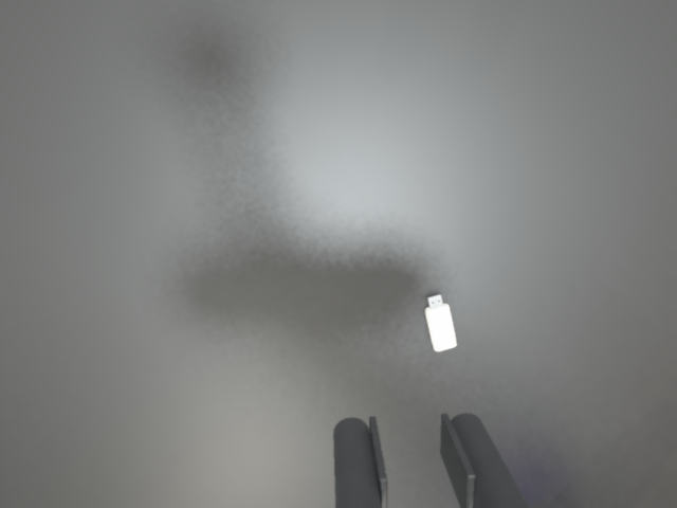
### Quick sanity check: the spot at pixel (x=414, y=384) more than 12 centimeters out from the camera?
yes

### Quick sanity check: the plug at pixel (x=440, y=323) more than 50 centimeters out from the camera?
no

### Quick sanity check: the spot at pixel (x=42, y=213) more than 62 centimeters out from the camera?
no

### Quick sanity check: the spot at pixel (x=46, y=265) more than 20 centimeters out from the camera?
yes

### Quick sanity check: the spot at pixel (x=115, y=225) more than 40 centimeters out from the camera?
no

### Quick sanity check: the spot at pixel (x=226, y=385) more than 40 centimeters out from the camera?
no

